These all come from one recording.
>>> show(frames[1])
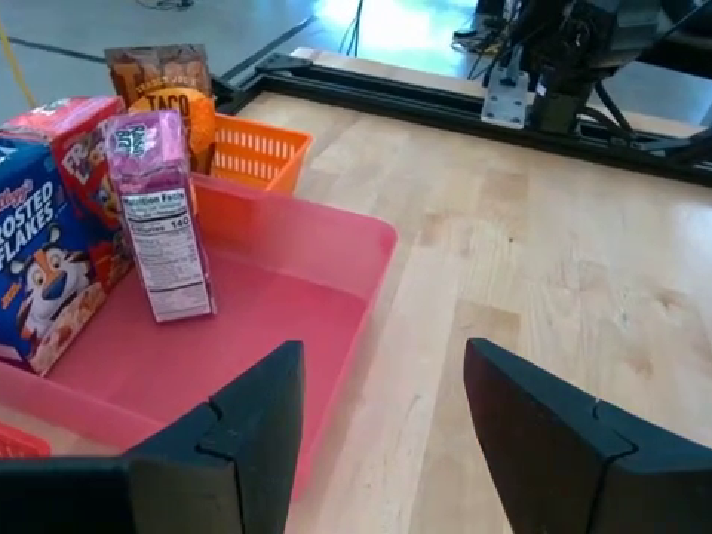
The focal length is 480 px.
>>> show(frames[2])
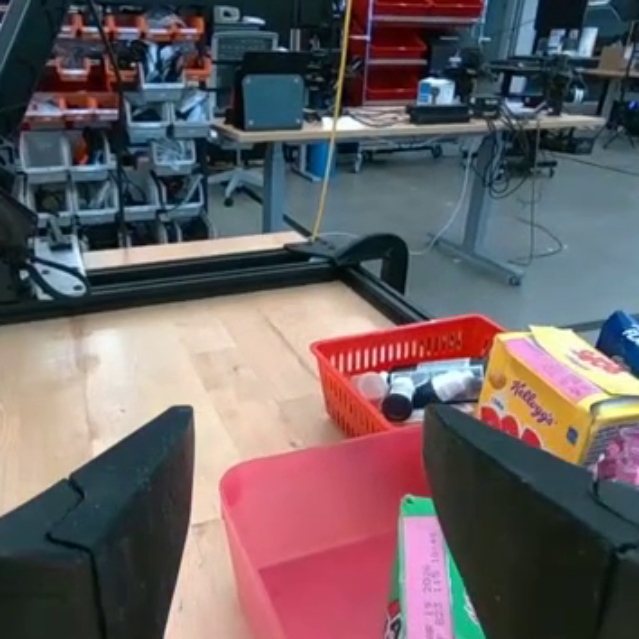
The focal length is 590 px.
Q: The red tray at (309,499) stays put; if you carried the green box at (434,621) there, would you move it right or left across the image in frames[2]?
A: left
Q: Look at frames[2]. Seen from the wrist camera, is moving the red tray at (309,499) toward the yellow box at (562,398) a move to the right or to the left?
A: right
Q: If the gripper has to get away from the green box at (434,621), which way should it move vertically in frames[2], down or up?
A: up
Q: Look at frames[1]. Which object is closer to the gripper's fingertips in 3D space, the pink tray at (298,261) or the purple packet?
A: purple packet
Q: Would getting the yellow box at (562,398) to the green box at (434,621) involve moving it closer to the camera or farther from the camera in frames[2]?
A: closer
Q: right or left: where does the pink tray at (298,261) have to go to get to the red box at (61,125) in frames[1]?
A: left
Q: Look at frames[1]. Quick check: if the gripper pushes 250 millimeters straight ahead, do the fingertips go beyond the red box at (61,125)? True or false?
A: true
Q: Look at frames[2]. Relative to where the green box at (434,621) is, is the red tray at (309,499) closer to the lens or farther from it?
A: farther
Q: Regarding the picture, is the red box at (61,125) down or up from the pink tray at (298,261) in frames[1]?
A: up
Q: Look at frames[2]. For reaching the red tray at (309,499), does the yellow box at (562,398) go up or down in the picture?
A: down
